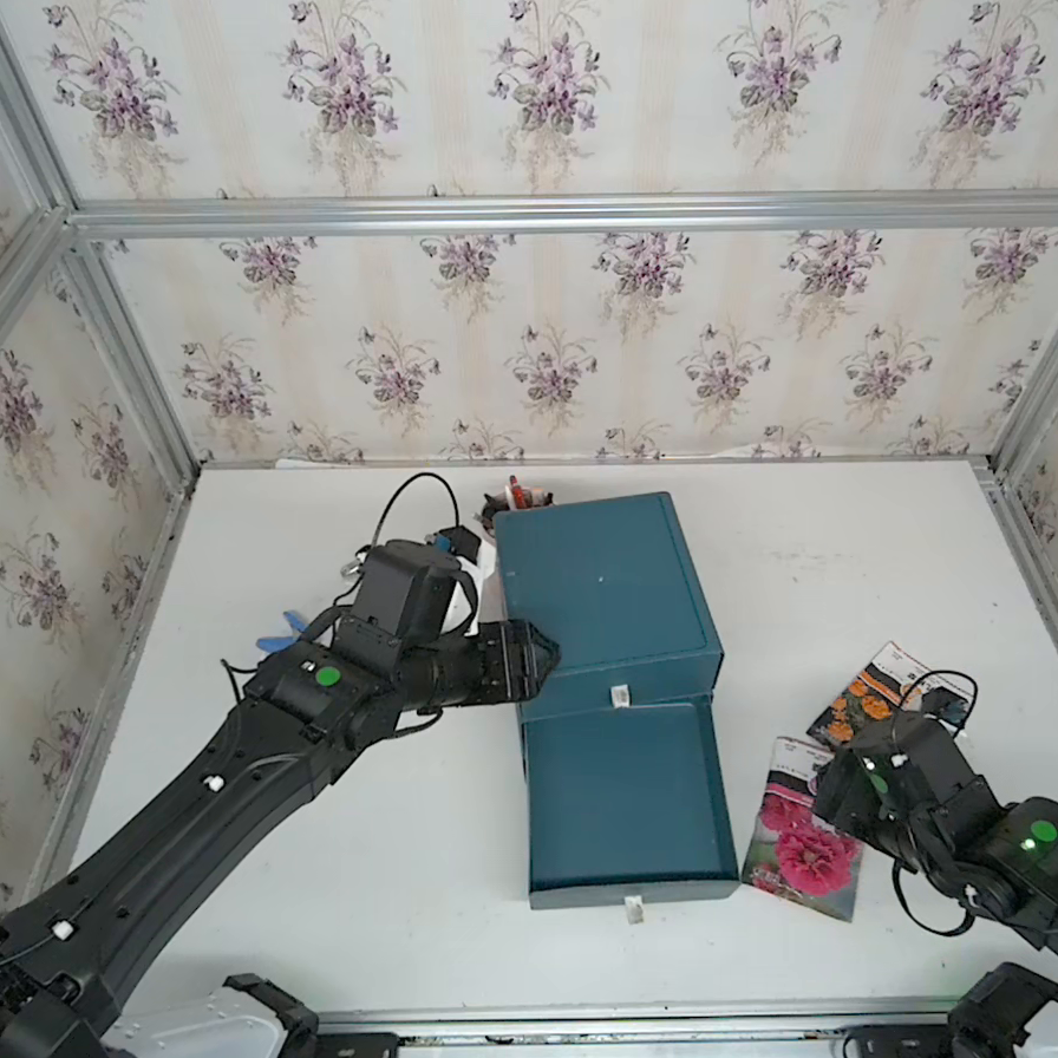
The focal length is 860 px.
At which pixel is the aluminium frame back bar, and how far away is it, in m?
(431, 208), 0.969 m
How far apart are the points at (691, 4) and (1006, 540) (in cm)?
77.3
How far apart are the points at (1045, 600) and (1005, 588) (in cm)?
5.6
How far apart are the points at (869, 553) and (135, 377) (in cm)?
97.8
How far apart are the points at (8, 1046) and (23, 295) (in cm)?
71.7
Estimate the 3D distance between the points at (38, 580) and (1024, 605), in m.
1.16
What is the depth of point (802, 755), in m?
0.94
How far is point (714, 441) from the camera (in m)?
1.25
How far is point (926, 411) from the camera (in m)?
1.22
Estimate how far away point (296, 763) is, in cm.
50.5
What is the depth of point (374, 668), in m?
0.59
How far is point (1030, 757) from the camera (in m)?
0.95
